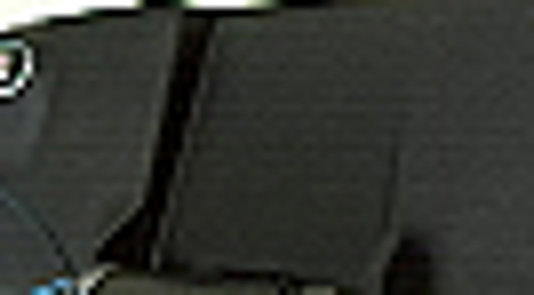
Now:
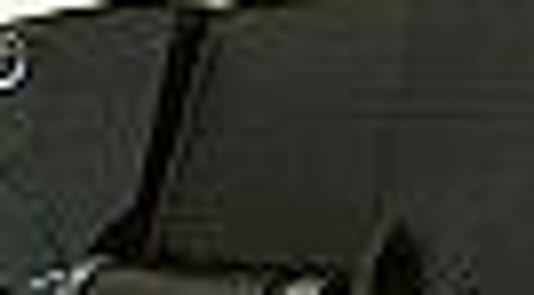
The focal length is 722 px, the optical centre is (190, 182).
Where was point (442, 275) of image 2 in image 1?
[451, 283]
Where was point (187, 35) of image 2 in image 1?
[194, 37]
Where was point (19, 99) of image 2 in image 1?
[22, 107]
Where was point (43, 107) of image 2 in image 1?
[47, 114]
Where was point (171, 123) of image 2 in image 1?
[178, 128]
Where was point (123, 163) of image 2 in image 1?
[130, 168]
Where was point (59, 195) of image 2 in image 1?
[66, 200]
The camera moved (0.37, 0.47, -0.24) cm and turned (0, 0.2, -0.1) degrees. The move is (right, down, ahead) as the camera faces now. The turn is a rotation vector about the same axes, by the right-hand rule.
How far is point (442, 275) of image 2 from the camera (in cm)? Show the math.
Same point in image 1: (451, 283)
Lens distortion: small
With the camera's turn undone = (451, 283) rotated by (0, -0.2, 0.1) degrees = (448, 283)
Parallax in y = 283 − 275 = 8 px, too small to triangulate
Depth by eye ≈ 42.9 cm
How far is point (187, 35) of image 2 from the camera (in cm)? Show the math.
Same point in image 1: (194, 37)
Lens distortion: small
With the camera's turn undone = (194, 37) rotated by (0, -0.2, 0.1) degrees = (192, 37)
Parallax in x = 192 − 187 = 5 px, too small to triangulate
Depth by eye ≈ 61.0 cm
